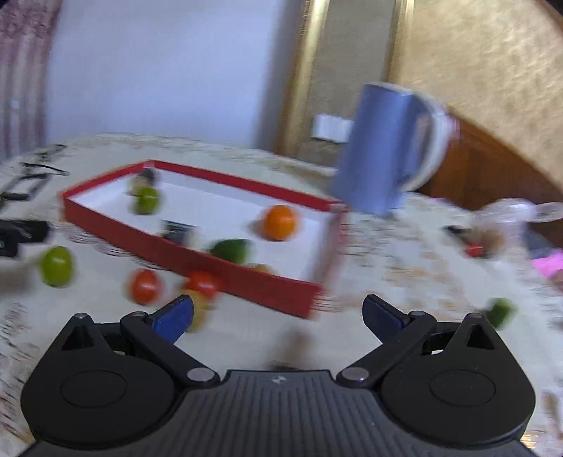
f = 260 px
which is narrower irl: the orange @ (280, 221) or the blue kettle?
The orange.
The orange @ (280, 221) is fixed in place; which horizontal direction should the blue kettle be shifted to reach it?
Left.
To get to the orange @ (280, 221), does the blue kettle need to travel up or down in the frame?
Down.
